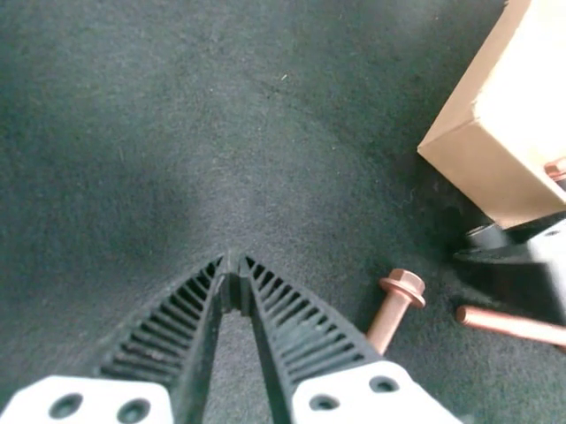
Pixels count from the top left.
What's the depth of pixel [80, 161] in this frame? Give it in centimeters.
around 16.9 cm
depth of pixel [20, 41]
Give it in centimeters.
around 17.8 cm
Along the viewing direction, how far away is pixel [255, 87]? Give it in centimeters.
around 19.9 cm
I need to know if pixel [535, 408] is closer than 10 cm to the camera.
no
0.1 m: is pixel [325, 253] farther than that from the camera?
yes
